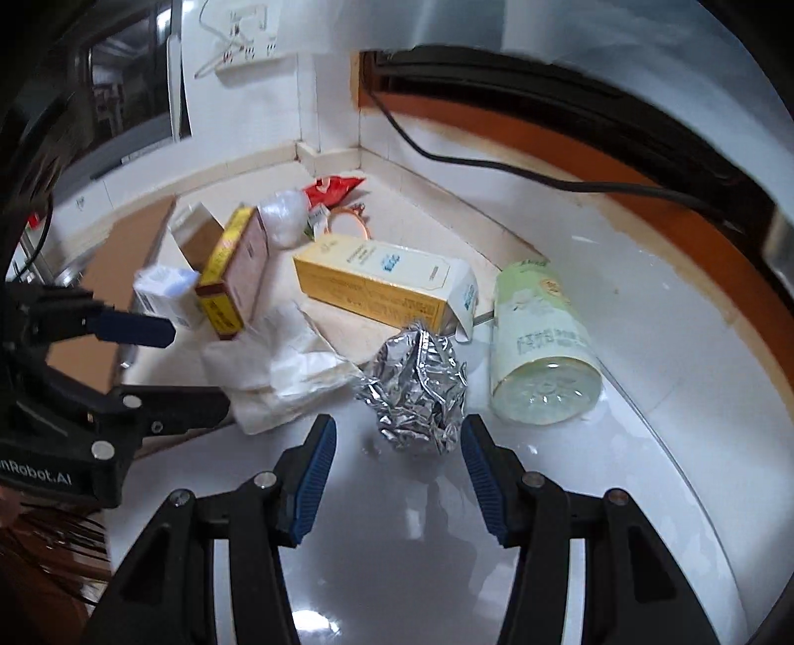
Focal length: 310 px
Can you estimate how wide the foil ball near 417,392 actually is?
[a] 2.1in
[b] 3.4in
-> [a] 2.1in
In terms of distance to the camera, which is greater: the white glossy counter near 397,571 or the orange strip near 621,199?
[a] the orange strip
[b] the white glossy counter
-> [a] the orange strip
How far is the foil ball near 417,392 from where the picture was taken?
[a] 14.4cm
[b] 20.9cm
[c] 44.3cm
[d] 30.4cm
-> [a] 14.4cm
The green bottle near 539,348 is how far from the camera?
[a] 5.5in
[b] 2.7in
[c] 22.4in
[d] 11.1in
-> [a] 5.5in
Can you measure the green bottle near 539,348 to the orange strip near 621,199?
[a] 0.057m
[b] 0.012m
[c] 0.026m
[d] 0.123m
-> [d] 0.123m
